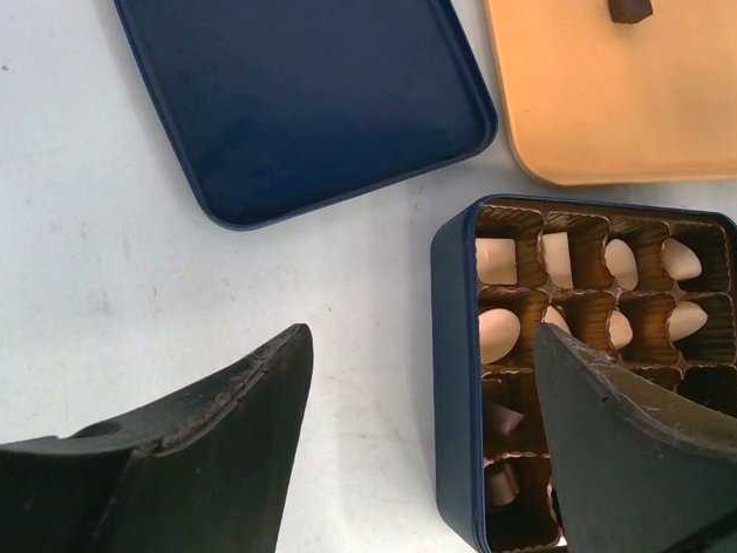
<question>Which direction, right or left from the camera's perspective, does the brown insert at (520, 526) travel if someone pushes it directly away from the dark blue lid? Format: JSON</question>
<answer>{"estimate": "right"}</answer>
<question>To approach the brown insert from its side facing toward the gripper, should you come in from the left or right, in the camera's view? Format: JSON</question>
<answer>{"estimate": "left"}</answer>
